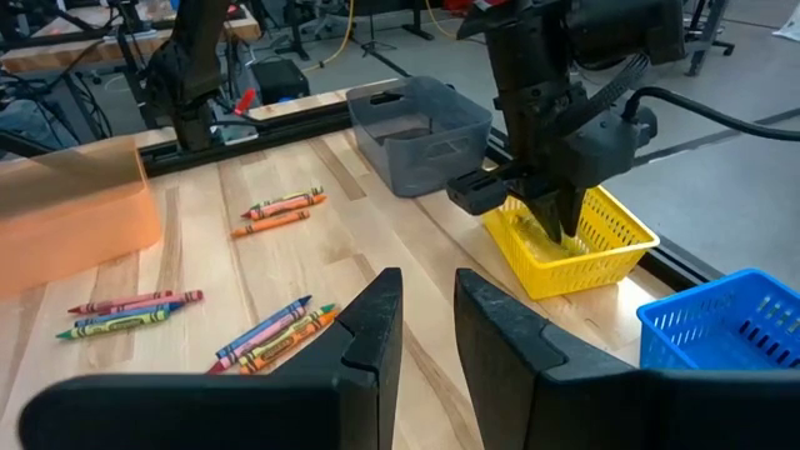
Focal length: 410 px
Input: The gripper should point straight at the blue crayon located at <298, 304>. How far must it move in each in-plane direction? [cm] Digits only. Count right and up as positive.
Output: (-10.4, -14.0)
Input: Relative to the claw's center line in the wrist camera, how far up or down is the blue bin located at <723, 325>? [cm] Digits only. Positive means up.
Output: -13.0
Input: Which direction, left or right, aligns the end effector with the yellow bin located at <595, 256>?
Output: right
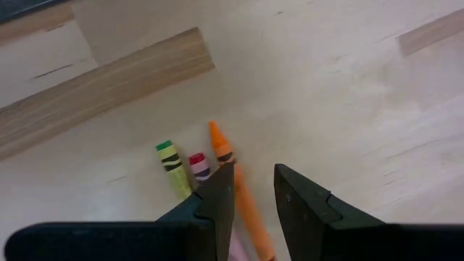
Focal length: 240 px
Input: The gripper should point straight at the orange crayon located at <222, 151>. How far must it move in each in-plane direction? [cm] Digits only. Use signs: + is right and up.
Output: (-1.6, +0.6)
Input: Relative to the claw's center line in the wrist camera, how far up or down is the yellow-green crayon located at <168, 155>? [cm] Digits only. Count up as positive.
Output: +0.6
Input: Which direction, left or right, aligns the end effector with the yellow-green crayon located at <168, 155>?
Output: left
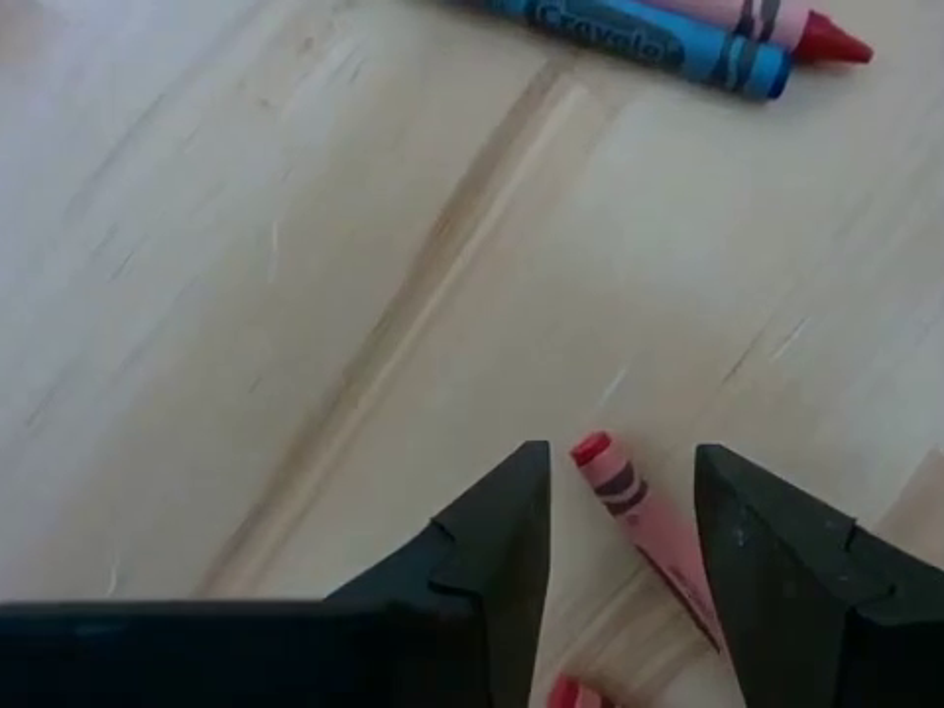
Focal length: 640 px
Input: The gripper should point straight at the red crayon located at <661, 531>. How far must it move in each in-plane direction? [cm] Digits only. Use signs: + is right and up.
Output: (+0.7, -1.6)
